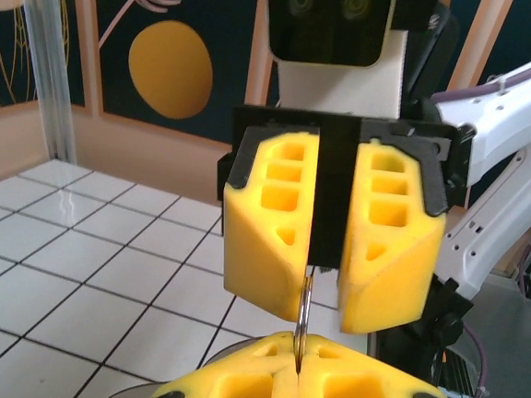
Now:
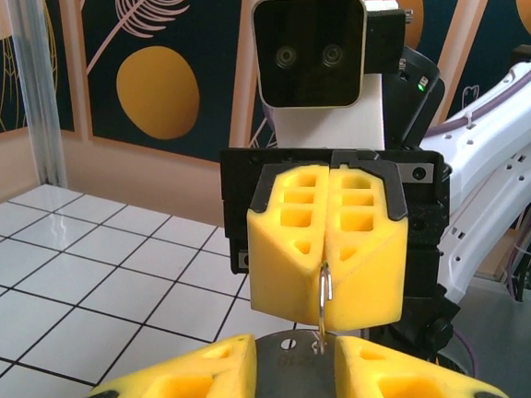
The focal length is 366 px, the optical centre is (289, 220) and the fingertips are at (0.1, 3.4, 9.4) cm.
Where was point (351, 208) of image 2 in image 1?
[382, 196]
